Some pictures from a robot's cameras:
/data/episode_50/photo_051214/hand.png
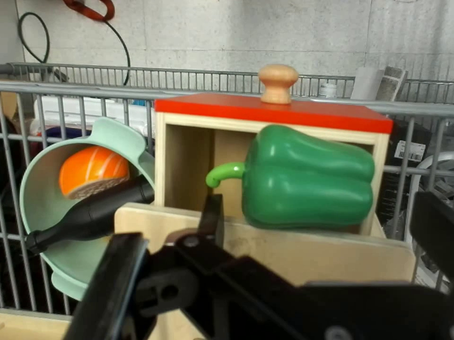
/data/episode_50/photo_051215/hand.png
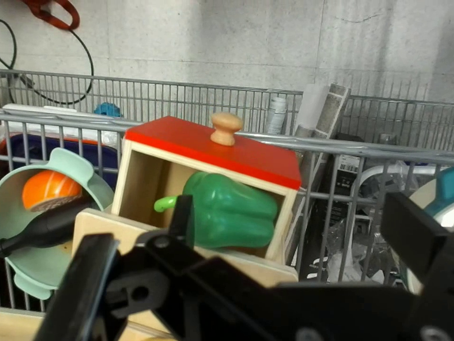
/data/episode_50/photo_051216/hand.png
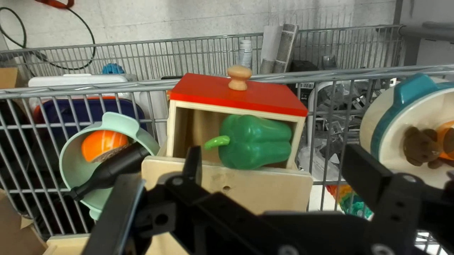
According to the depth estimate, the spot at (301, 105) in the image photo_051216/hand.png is 21.7cm from the camera.
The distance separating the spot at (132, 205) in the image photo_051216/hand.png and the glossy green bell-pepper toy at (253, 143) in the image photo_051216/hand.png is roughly 11.3cm.
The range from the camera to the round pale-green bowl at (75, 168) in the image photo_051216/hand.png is 30.8cm.
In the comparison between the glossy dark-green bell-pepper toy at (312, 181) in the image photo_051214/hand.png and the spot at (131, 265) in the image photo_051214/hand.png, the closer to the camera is the spot at (131, 265) in the image photo_051214/hand.png.
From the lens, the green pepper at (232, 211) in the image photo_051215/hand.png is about 19.3cm away.
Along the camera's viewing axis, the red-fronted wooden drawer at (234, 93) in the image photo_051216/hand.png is 22.7cm out.
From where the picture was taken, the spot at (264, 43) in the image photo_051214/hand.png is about 90.8cm away.
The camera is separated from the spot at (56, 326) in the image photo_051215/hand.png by 8.0cm.
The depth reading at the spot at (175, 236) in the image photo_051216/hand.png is 11.3cm.
